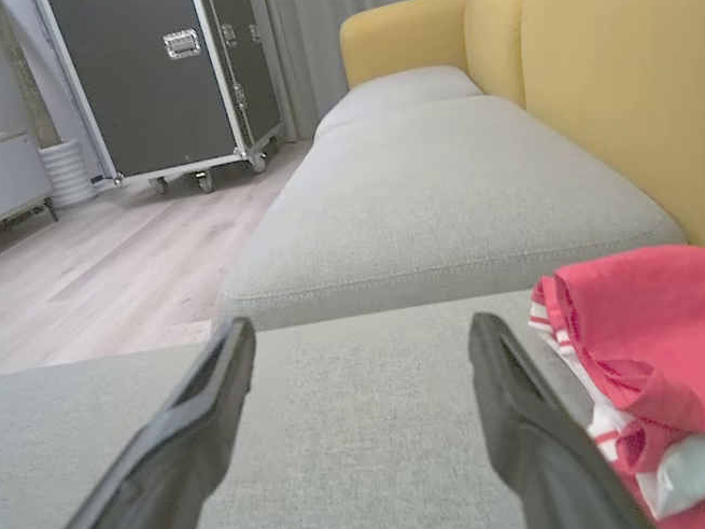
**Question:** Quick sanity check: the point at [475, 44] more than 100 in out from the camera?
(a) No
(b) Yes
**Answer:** (a)

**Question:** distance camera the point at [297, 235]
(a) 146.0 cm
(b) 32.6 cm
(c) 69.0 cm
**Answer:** (c)

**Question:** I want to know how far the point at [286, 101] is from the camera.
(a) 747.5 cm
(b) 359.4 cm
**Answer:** (b)

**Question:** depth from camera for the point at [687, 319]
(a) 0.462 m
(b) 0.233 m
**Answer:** (b)

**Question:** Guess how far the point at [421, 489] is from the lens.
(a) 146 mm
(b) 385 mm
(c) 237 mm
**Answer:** (c)

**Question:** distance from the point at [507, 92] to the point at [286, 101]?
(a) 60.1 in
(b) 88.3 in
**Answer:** (b)

